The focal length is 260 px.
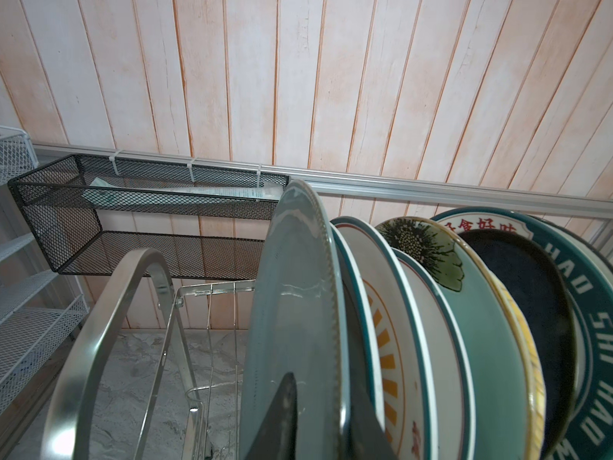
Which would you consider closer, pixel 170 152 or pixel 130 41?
pixel 130 41

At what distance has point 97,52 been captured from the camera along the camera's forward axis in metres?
0.392

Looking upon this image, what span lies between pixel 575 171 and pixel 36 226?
0.931 metres

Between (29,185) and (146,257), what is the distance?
26.6 centimetres

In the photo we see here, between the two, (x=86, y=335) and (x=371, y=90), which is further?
(x=371, y=90)

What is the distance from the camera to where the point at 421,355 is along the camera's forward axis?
10.1cm

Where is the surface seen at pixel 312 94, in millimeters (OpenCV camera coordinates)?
(11, -211, 436)

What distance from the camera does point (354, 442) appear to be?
6.2cm

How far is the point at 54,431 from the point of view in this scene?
0.105 meters

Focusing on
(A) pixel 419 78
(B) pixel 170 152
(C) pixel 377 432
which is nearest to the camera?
(C) pixel 377 432

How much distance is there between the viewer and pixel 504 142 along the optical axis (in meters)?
0.483

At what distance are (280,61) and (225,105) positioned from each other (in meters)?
0.110

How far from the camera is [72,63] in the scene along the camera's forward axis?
39.5cm

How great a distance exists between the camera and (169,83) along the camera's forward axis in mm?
416

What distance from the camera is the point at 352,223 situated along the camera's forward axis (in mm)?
171

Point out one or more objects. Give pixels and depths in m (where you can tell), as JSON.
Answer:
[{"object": "mint flowered plate", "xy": [476, 318], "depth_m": 0.140}, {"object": "grey-blue plate", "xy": [296, 298]}, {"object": "white sunburst plate", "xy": [384, 350]}, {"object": "dark-banded lettered plate", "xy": [603, 338], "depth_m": 0.145}, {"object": "black plate", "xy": [516, 270], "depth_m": 0.189}, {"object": "yellow plate", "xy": [531, 374], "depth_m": 0.110}]

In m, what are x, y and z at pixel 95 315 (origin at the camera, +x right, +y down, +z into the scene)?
(-0.111, 0.042, 0.140)

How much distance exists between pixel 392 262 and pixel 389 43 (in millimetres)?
413
